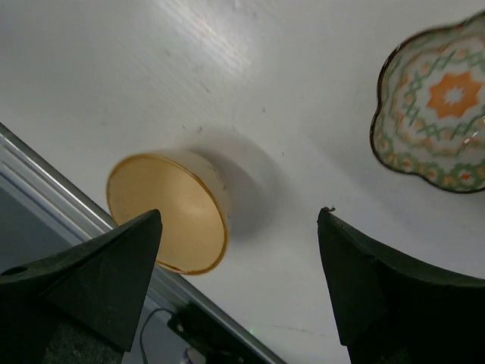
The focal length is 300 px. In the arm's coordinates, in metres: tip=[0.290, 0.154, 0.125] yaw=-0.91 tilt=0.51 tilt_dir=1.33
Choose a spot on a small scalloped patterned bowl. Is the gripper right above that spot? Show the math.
Small scalloped patterned bowl: pixel (437, 113)
Going straight down, the gripper lands at: (288, 142)
Offset right in the picture ≈ 0.099 m
Offset up in the picture ≈ 0.034 m
Picture right, in the arm's axes = (cos(yaw), sin(yaw)) = (cos(-0.91), sin(-0.91)) = (0.614, -0.790)
Picture up, in the arm's axes = (-sin(yaw), cos(yaw)) = (0.790, 0.614)
Move = offset right * picture right + offset up * picture up = 0.099 * (0.614, -0.790) + 0.034 * (0.790, 0.614) = (0.088, -0.057) m
Target = tip + move = (0.290, 0.154) + (0.088, -0.057) = (0.378, 0.097) m
Distance to move = sqrt(0.088^2 + (-0.057)^2) = 0.105 m
Lined up (within 0.02 m)? 0.105 >= 0.02, so no
